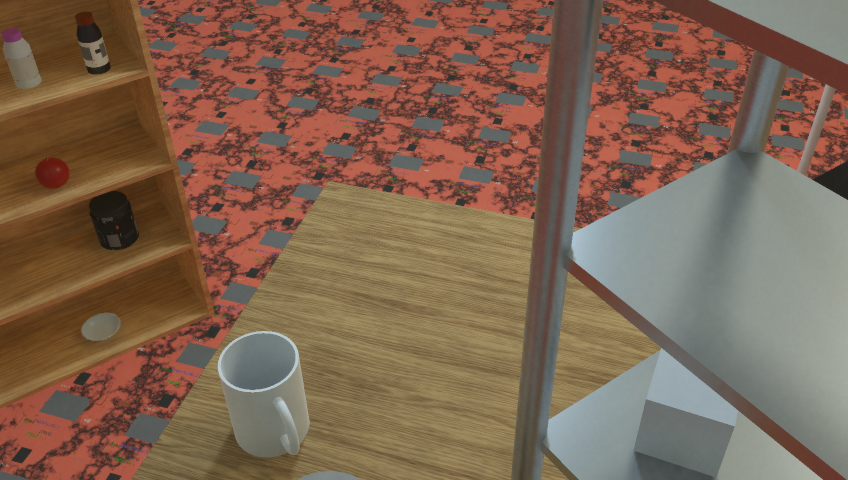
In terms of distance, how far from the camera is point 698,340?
0.394 meters

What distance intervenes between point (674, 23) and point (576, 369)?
2.430 m

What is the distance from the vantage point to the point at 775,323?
40.1 centimetres

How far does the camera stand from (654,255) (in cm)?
43.7

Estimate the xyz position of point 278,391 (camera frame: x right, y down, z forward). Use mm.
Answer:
(-145, 151, 861)

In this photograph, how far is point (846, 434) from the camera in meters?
0.354

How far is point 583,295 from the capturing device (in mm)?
1099

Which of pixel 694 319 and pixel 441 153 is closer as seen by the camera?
pixel 694 319

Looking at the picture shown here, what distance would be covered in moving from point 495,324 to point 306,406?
0.261m

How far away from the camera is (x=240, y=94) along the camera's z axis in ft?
9.196

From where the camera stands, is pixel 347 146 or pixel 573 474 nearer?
pixel 573 474

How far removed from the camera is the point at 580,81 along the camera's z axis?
37.2 centimetres

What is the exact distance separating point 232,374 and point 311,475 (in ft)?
0.450

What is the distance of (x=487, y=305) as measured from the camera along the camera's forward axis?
3.568ft

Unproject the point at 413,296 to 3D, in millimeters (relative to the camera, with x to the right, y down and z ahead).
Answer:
(-13, 72, 1101)

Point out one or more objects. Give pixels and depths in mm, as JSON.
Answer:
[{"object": "cube", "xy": [684, 419], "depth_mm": 501}]

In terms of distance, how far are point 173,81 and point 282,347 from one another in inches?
85.22

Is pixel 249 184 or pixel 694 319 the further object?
pixel 249 184
